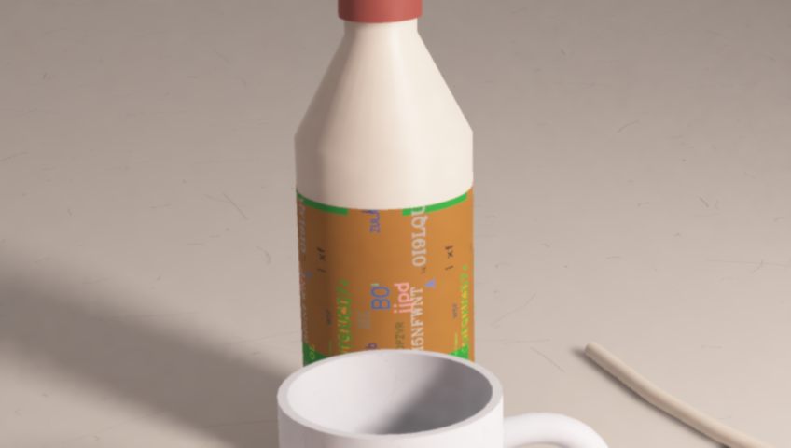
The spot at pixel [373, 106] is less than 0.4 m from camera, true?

No.

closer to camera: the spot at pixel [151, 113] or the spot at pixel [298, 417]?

spot at pixel [298, 417]

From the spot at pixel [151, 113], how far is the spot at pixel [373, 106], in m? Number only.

0.61

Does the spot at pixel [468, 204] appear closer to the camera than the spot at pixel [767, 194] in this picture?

Yes.

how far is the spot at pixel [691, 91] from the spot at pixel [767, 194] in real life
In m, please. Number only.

0.25

